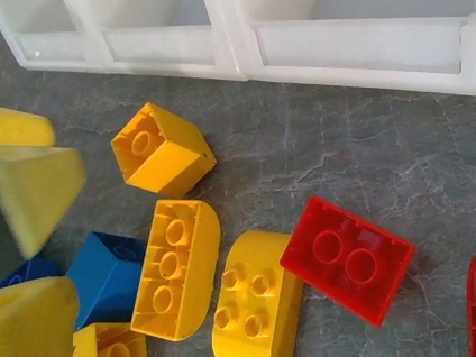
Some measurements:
Does the blue lego @ [104, 272] lie within pixel columns 0 to width / 2? Answer: Yes.
Does nudging the red lego @ [349, 258] toward the right edge of the picture mean closing in on the blue lego @ [104, 272] sideways? Answer: No.
